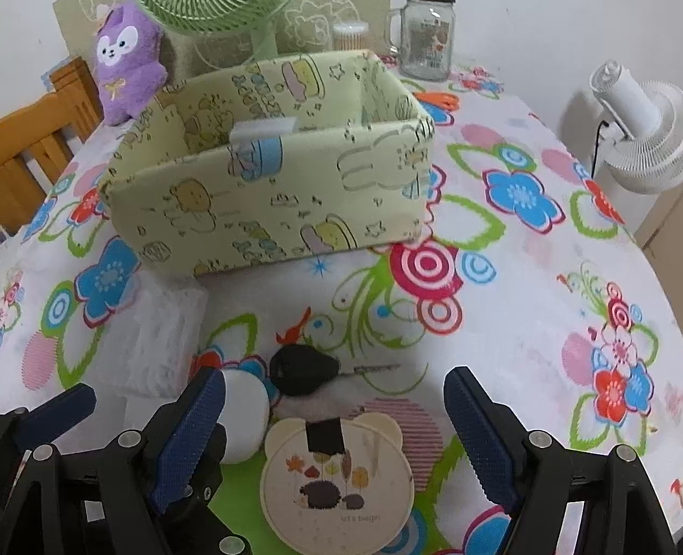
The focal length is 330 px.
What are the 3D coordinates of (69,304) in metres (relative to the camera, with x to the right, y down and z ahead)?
(-0.244, 0.023, 0.224)

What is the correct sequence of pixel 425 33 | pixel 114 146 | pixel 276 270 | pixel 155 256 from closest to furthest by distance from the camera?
1. pixel 155 256
2. pixel 276 270
3. pixel 425 33
4. pixel 114 146

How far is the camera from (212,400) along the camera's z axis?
0.100 meters

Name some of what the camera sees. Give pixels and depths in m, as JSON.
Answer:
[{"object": "black car key", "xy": [307, 372], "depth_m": 0.184}, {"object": "bear-shaped compact", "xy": [339, 491], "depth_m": 0.133}]

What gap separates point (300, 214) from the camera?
7.47 inches

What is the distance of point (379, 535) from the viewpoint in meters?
0.118

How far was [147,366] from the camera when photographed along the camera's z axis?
17.5cm

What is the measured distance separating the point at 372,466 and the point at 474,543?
77 mm

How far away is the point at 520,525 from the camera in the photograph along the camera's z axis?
0.146ft

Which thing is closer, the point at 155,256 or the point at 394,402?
the point at 394,402

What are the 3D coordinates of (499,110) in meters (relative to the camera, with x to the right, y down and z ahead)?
(0.209, -0.220, 0.363)

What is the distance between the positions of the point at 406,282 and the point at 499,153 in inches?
7.82

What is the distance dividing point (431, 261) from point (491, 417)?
0.516 feet

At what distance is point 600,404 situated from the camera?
0.156 metres

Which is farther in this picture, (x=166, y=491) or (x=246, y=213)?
(x=246, y=213)

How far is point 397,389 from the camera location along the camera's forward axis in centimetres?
17.9

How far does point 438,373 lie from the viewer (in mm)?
182

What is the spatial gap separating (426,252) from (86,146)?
0.560 meters
